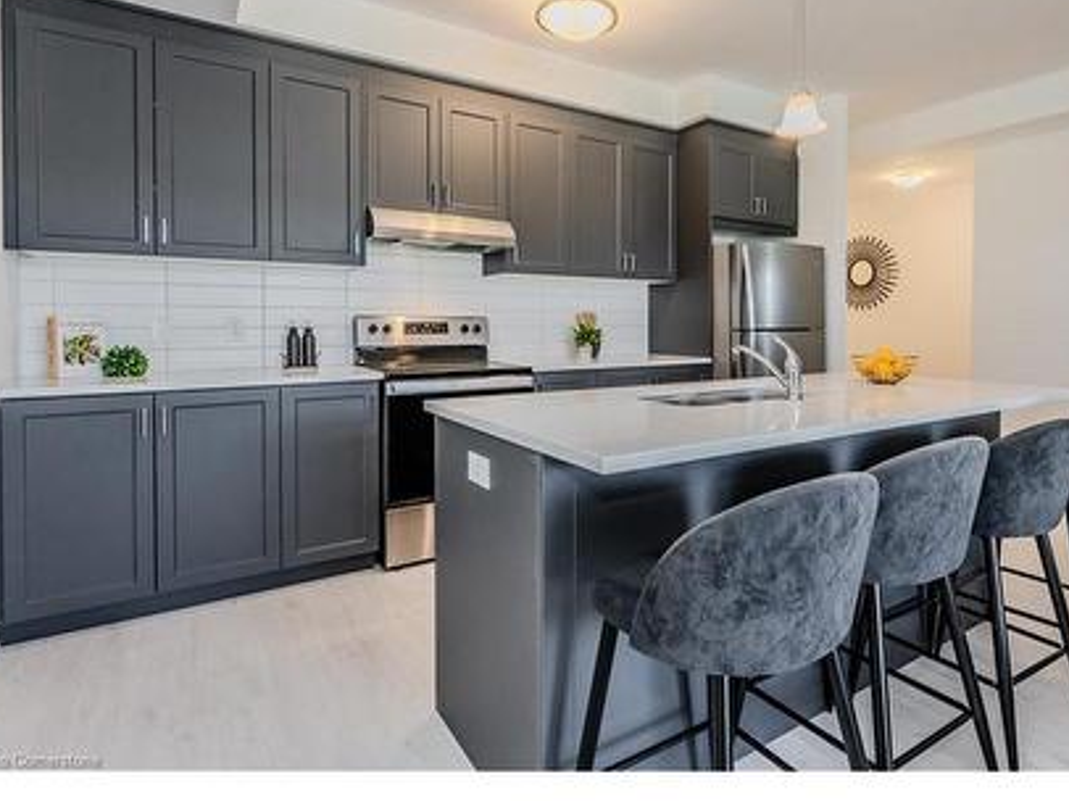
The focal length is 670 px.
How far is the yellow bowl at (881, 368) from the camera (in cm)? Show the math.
Edges: (853, 364), (916, 364)
Physical size: about 23.4 cm
Size in pixels = 916 - 853 = 63 px
Distance = focal length * physical size / size in pixels = 670 * 23.4 / 63 = 248.9 cm
